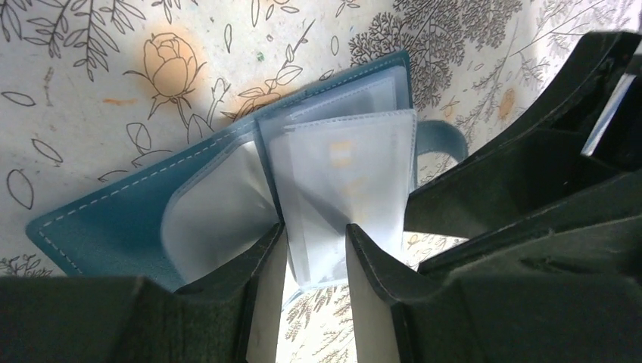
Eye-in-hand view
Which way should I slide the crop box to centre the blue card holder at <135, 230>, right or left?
Left
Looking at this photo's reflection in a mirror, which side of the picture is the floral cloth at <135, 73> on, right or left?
Right
